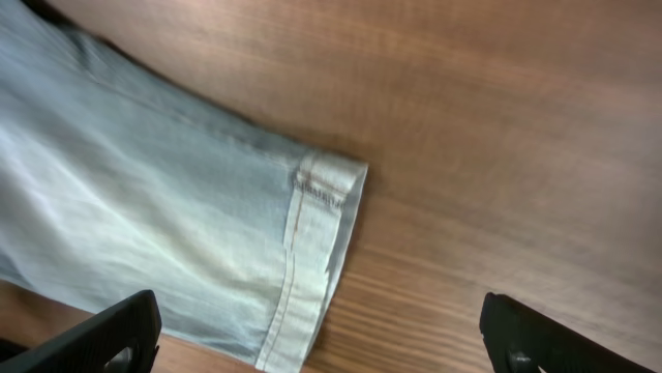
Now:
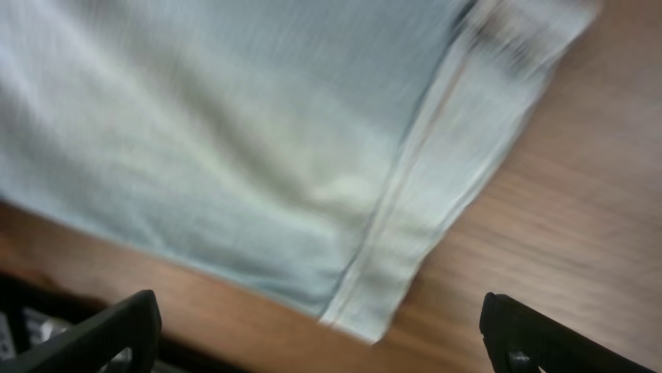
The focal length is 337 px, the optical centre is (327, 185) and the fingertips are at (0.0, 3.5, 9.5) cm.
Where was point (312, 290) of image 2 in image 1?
[247, 346]
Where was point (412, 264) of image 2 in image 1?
[312, 322]
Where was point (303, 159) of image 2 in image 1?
[229, 254]
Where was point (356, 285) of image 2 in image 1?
[275, 340]
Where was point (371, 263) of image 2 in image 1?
[284, 323]
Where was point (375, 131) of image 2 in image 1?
[267, 237]
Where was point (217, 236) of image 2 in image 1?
[181, 309]
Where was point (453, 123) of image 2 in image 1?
[305, 233]
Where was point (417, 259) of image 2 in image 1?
[314, 318]
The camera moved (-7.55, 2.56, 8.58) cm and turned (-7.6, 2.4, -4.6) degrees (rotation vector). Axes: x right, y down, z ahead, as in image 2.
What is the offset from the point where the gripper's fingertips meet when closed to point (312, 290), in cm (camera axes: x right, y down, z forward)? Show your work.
Same point in image 1: (247, 346)
Lens distortion: small
Corrected for the turn = (247, 346) rotated by (7.6, -2.4, 4.6) degrees = (226, 289)
Parallax in x = 226 - 312 = -86 px
Pixels from centre = 226 - 327 = -101 px
Depth = (focal length * move right - pixels from centre * move ahead) / parallax = (337 * (-7.55) - (-101) * 8.58) / (-86) = (-2544.35 - (-866.58)) / (-86) = -1677.77 / (-86) = 19.5 cm
Right of the camera = (x - centre x) * depth / focal length = (312 - 327) * 19.5 / 337 = -0.9 cm
Down from the camera = (y - centre y) * depth / focal length = (290 - 185) * 19.5 / 337 = 6.1 cm
Offset = (right, down, depth) - fingertips = (-0.9, 6.1, 19.5) - (0.0, 3.5, 9.5) = (-0.9, 2.6, 10.0) cm
Would closing now pinch that exact spot? no
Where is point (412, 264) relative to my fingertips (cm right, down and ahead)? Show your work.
Same point in image 1: (312, 322)
Lens distortion: small
Corrected for the turn = (312, 322) rotated by (7.6, -2.4, 4.6) degrees = (290, 271)
Parallax in x = 290 - 412 = -122 px
Pixels from centre = 290 - 327 = -37 px
Depth = (focal length * move right - pixels from centre * move ahead) / parallax = (337 * (-7.55) - (-37) * 8.58) / (-122) = (-2544.35 - (-317.46)) / (-122) = -2226.89 / (-122) = 18.3 cm
Right of the camera = (x - centre x) * depth / focal length = (412 - 327) * 18.3 / 337 = 4.6 cm
Down from the camera = (y - centre y) * depth / focal length = (264 - 185) * 18.3 / 337 = 4.3 cm
Offset = (right, down, depth) - fingertips = (4.6, 4.3, 18.3) - (0.0, 3.5, 9.5) = (4.6, 0.8, 8.8) cm
Would closing now pinch that exact spot? no
